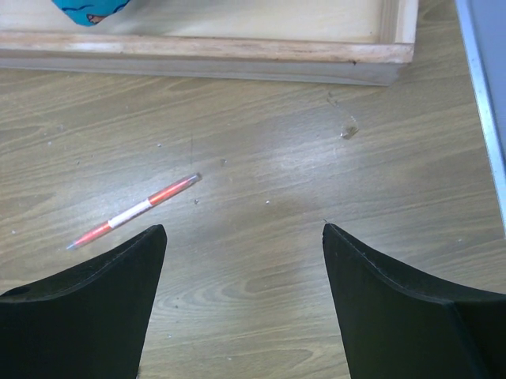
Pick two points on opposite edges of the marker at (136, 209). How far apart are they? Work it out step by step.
True size ≈ 16.3 cm
Endpoints: (67, 248), (200, 174)
Size in the image = √((200 − 67)² + (248 − 174)²) = 152 px
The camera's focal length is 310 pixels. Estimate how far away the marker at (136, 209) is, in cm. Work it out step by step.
Distance = focal length × true size / size in the image = 310 × 16.3 / 152 = 33.2 cm
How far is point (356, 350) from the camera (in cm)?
10.2
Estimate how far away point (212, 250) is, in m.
0.309
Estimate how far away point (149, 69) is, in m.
0.299
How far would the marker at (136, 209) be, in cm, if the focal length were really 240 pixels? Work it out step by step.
Distance = focal length × true size / size in the image = 240 × 16.3 / 152 = 25.7 cm
